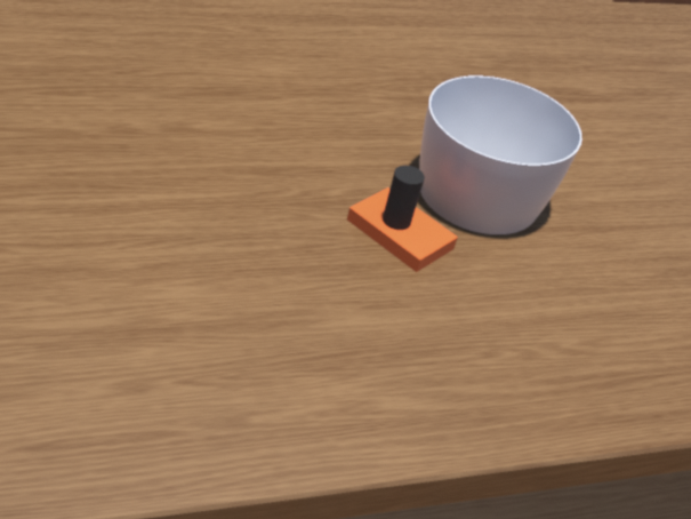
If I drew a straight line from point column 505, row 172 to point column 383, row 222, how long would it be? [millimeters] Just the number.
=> 92
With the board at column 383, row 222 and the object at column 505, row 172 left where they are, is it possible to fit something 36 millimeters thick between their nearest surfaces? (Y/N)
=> N
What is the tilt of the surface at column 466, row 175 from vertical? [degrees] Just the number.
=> 5
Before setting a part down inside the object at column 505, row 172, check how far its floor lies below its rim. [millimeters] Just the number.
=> 69
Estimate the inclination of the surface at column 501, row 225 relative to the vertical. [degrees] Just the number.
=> 12
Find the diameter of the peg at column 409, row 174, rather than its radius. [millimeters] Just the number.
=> 21
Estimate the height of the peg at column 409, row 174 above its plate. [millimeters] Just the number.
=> 41
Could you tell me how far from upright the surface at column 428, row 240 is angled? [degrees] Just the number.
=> 90
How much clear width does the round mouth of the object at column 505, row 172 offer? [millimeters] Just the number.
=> 112
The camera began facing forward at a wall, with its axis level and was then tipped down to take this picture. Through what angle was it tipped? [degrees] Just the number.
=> 41
